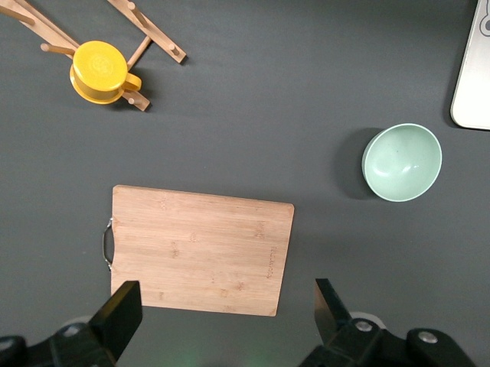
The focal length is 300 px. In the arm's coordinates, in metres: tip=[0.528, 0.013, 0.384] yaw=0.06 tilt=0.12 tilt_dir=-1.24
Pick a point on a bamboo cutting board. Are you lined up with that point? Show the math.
Bamboo cutting board: at (201, 252)
Spot straight below the gripper: (234, 176)
Error right in the image ~ -0.067 m
Error up in the image ~ -0.144 m
Image right, in the arm's axes = (cos(yaw), sin(yaw)) = (cos(0.06), sin(0.06)) = (0.998, 0.060)
Image up, in the arm's axes = (-sin(yaw), cos(yaw)) = (-0.060, 0.998)
Move = error right * image right + error up * image up = -0.067 * (0.998, 0.060) + (-0.144) * (-0.060, 0.998) = (-0.058, -0.148) m
Goal = tip + move = (0.528, 0.013) + (-0.058, -0.148) = (0.470, -0.135) m
Length of the move = sqrt((-0.058)**2 + (-0.148)**2) = 0.159 m
Lined up (within 0.02 m)? 0.159 >= 0.02, so no
